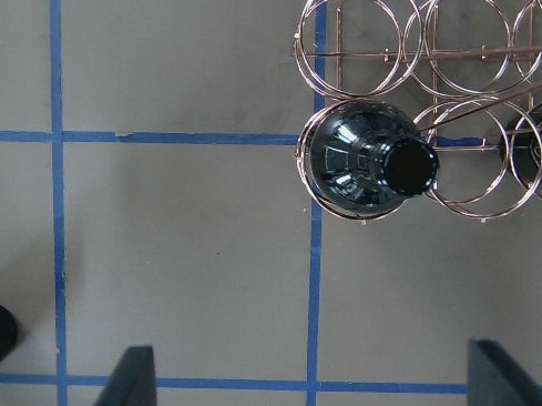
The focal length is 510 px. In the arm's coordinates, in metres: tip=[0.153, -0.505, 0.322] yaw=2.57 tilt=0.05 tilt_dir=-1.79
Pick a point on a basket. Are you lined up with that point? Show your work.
Basket: at (445, 42)
Spot straight below the gripper: (290, 210)
Error right in the image: about 0.146 m
Error up in the image: about 0.153 m
Image right, in the arm's axes = (cos(yaw), sin(yaw)) = (cos(2.57), sin(2.57)) = (-0.841, 0.541)
Image up, in the arm's axes = (-sin(yaw), cos(yaw)) = (-0.541, -0.841)
Move = error right * image right + error up * image up = 0.146 * (-0.841, 0.541) + 0.153 * (-0.541, -0.841) = (-0.206, -0.050) m
Goal = tip + move = (0.153, -0.505) + (-0.206, -0.050) = (-0.053, -0.555) m
Distance to move = sqrt((-0.206)^2 + (-0.050)^2) = 0.212 m
Lined up (within 0.02 m)? 0.212 >= 0.02, so no
